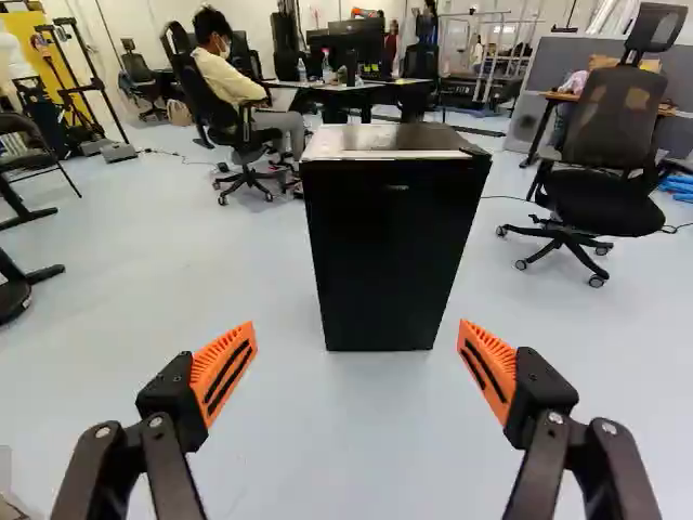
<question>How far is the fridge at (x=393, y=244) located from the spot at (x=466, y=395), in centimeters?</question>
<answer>The Euclidean distance from the fridge at (x=393, y=244) to the spot at (x=466, y=395) measures 65.2 cm.</answer>
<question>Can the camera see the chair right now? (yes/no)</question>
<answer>yes</answer>
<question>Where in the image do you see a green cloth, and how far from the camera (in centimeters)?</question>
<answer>No green cloth in view, so I can't say.</answer>
